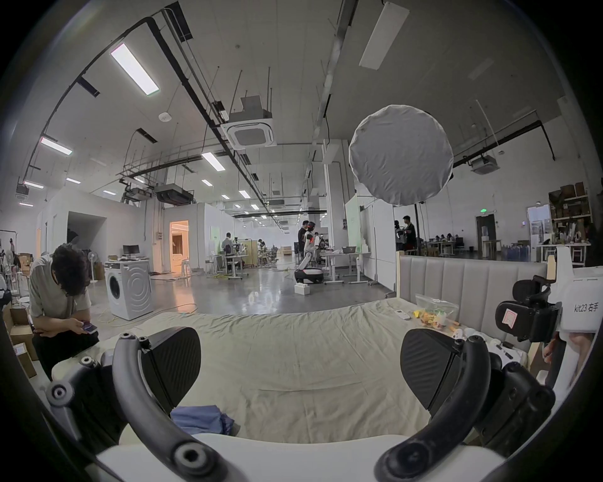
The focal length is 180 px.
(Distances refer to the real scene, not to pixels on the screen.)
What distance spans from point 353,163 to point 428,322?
4.146 ft

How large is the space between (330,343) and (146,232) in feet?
27.12

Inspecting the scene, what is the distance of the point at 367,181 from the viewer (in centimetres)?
139.8

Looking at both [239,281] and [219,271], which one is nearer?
[239,281]

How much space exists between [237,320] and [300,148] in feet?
24.11

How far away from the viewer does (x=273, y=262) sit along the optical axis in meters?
7.21

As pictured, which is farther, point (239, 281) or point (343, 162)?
point (343, 162)

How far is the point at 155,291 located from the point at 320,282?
4.32 meters

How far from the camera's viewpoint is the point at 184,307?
102.49 inches

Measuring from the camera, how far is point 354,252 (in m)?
4.17

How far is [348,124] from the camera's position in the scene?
5.22 meters

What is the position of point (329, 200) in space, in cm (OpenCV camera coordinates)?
(103.1, -150.0, 638.5)

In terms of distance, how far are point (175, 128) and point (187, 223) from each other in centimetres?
392.4

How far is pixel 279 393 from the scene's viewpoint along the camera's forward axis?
446mm

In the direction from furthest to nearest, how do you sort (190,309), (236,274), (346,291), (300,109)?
(236,274) > (300,109) > (346,291) > (190,309)

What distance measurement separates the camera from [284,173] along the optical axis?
816.5 cm

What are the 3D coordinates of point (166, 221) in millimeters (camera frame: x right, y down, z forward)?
(-5911, -910, 6326)

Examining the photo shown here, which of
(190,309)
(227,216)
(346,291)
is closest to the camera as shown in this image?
(190,309)

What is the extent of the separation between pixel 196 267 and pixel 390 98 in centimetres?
902.3

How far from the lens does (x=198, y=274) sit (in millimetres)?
6140

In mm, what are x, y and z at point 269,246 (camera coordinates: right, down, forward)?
(-1355, 181, 7450)

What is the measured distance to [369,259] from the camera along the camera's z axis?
13.527 ft

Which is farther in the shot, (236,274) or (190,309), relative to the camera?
(236,274)
